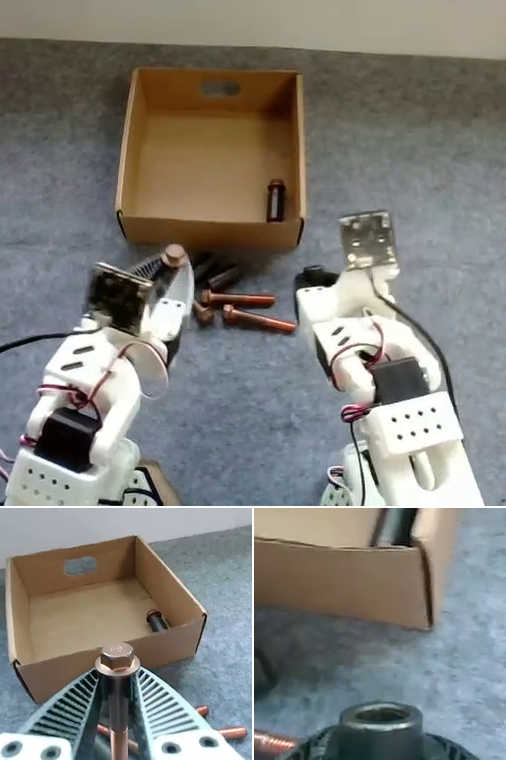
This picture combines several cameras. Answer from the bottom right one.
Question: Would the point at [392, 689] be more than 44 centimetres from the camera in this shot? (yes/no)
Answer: no

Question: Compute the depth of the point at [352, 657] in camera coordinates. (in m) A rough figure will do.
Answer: 0.22 metres

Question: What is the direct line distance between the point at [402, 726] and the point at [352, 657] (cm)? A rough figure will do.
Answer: 11 centimetres

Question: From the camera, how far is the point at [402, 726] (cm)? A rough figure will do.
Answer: 11 centimetres

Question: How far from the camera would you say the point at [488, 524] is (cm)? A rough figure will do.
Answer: 24 centimetres

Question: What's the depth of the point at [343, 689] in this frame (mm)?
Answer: 218 millimetres

